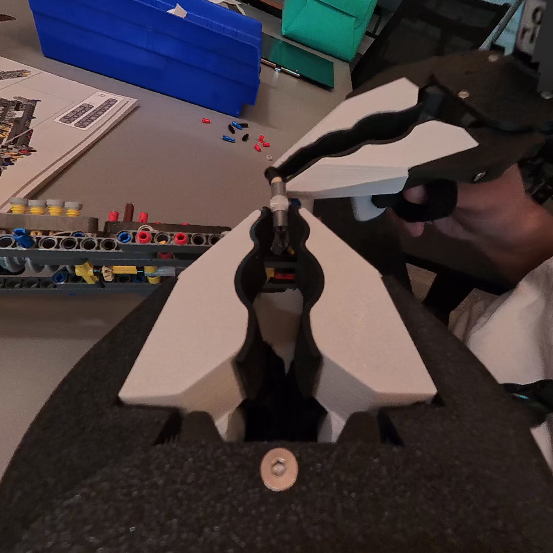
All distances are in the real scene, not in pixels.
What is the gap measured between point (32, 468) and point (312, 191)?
0.14 metres

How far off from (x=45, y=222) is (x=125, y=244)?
45 mm

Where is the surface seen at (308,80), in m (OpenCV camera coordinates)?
(0.083, -0.509, 0.762)

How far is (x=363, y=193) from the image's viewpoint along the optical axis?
15.9cm

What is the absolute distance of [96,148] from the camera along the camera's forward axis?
1.016 ft

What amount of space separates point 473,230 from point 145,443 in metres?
0.26

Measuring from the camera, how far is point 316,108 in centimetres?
61.9

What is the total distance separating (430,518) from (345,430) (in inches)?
0.67

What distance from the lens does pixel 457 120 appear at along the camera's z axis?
16.6 cm

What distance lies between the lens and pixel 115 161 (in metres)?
0.30

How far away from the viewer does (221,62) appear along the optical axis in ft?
1.32

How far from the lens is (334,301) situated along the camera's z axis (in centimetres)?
8.8

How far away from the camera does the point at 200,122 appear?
1.361 ft

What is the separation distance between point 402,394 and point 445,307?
0.46 meters

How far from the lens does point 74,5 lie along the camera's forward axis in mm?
355

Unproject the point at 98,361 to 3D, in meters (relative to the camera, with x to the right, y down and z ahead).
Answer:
(-0.039, 0.018, 0.074)

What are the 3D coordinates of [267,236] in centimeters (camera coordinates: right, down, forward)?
(-0.3, -1.7, 12.5)
